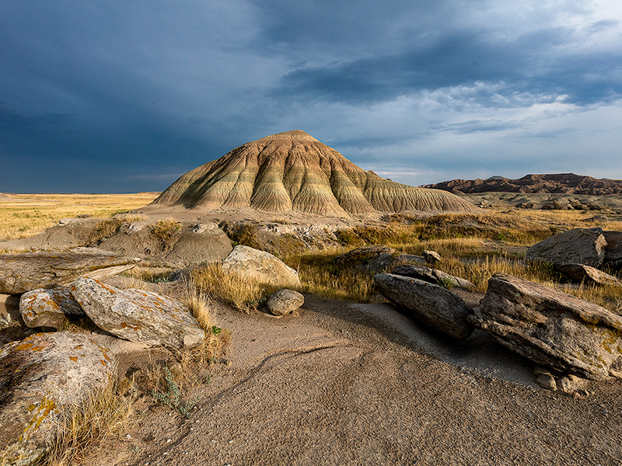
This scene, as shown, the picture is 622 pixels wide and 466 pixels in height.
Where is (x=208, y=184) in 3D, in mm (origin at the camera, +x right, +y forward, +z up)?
(-17567, 50087, 8328)

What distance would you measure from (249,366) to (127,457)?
169 centimetres

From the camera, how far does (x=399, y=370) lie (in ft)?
13.0

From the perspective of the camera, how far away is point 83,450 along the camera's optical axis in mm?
2457

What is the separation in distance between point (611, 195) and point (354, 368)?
111908mm

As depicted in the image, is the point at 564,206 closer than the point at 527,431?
No

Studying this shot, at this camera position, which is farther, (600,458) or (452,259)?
(452,259)

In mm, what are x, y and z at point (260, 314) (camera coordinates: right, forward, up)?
(-1021, 5931, -1650)

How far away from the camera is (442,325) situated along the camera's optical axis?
492 cm

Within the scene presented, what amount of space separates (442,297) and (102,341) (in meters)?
5.33

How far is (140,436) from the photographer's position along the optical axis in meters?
2.76

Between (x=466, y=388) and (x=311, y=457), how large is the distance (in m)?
2.11

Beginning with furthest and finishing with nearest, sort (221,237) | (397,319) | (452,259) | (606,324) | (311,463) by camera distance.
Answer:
(221,237) → (452,259) → (397,319) → (606,324) → (311,463)

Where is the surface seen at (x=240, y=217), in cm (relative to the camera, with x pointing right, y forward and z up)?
(-815, 3377, 175)

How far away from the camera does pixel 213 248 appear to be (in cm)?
1803

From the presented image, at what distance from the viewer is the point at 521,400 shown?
333 cm

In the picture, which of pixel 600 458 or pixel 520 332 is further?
pixel 520 332

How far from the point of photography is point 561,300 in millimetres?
4102

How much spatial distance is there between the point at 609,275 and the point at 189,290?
11.0m

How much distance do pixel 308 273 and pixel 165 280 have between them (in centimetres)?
530

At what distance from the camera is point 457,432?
9.38 feet

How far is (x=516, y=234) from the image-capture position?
71.5ft

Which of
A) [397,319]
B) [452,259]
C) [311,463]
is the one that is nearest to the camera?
[311,463]
